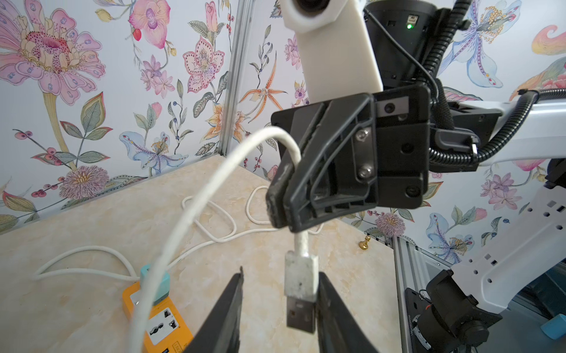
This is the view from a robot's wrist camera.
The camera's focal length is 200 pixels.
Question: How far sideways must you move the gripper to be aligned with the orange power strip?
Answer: Left: 6.0 inches.

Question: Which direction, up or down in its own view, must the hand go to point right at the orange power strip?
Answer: Down.

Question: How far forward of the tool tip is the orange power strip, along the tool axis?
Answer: Approx. 3.4 inches.

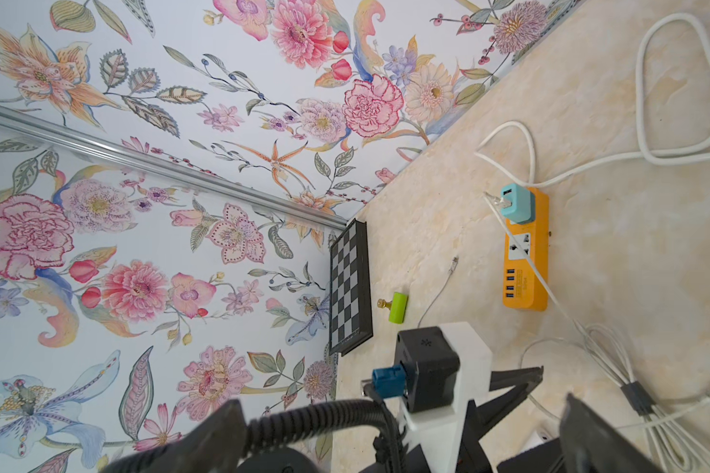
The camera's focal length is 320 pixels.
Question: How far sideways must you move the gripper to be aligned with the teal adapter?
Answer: Right: 5.9 inches.

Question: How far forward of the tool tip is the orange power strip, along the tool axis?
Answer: Approx. 11.3 inches.

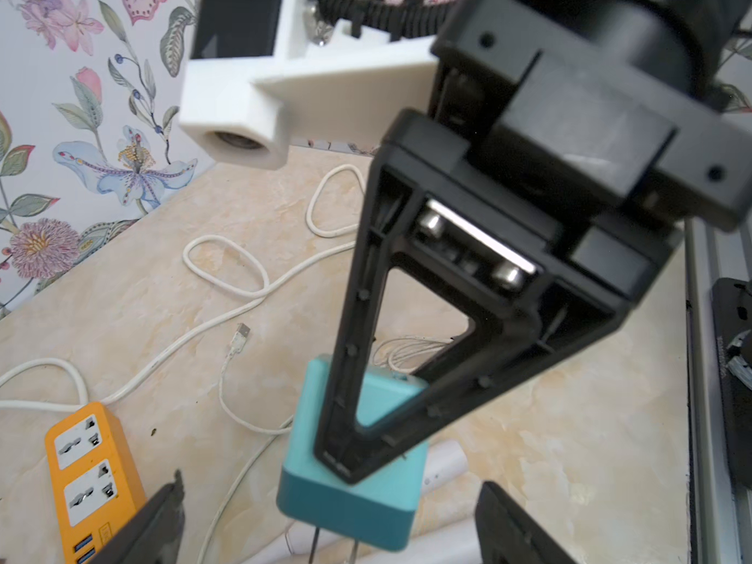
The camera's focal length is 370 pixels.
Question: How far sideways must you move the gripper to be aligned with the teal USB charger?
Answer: Right: 0.4 inches.

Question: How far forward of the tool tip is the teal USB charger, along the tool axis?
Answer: Approx. 0.2 inches.

